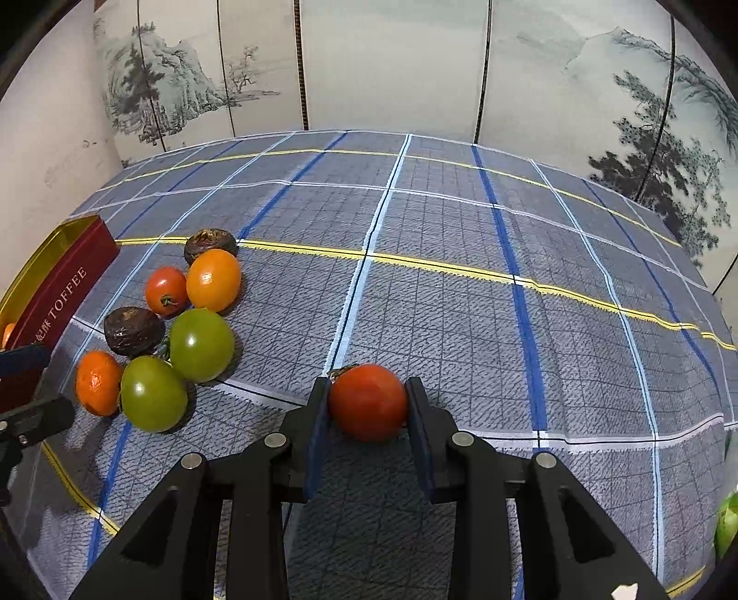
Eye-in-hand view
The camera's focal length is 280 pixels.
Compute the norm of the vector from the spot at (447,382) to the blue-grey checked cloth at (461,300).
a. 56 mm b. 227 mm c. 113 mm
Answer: a
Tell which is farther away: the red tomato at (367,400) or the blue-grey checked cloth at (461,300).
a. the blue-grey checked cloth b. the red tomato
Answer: a
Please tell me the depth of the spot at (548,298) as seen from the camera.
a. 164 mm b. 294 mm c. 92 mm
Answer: a
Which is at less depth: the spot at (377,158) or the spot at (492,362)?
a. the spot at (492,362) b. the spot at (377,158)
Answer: a
